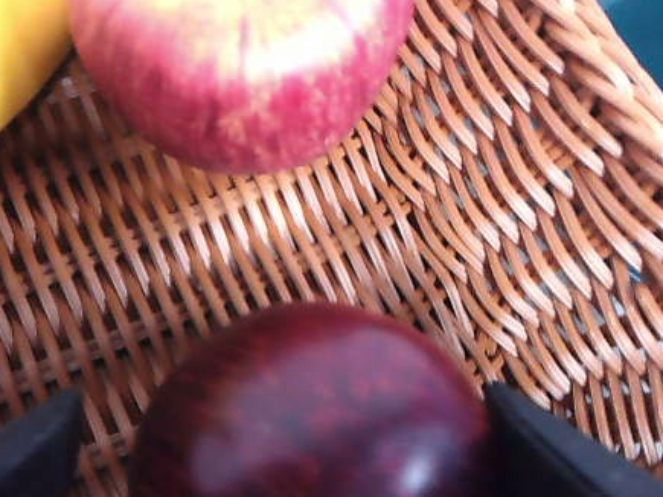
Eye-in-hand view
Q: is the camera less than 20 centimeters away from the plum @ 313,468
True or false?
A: True
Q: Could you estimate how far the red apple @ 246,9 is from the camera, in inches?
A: ~4.5 inches
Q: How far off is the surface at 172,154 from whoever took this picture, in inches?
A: ~5.5 inches
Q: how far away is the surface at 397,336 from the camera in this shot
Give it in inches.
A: ~4.5 inches
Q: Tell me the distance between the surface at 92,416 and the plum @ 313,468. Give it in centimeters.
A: ~7.3 centimeters
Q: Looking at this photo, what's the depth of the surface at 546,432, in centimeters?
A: ~10.3 centimeters
